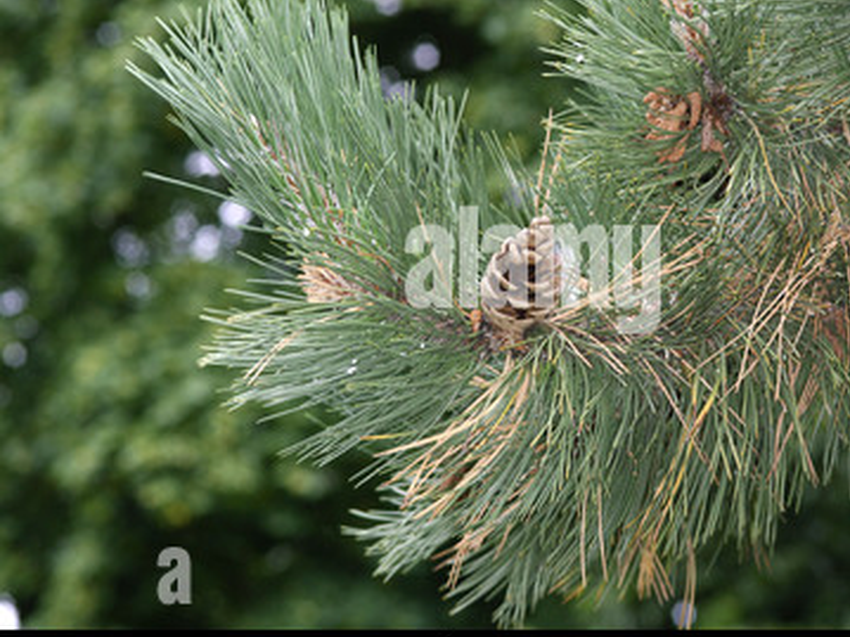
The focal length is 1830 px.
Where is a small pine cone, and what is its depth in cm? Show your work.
Pixel: (522, 282)
Edge pixels: (498, 349), (545, 216)
Apparent size = sqrt((545 - 498)**2 + (349 - 216)**2) = 141 px
True size ~ 6.2 cm
Distance from the camera = focal length * true size / apparent size = 1830 * 6.2 / 141 = 80.5 cm
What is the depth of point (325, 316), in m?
0.841
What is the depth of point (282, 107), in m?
0.801
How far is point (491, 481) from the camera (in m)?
0.863
